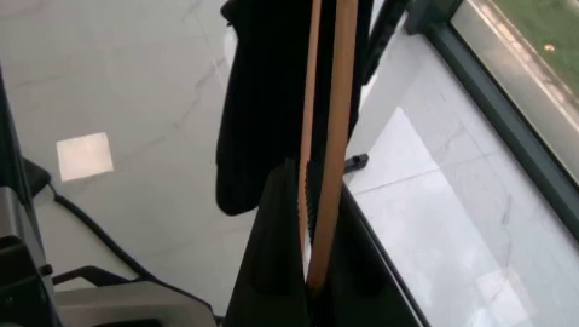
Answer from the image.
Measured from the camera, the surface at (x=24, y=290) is 29.6 cm away.
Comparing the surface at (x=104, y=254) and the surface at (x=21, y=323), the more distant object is the surface at (x=104, y=254).
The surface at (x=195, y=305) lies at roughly 68.6 cm from the camera.
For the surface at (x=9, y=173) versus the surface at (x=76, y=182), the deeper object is the surface at (x=76, y=182).
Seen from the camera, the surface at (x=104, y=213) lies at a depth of 94.1 cm.
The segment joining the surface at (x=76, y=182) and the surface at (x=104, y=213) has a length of 11.3 cm.
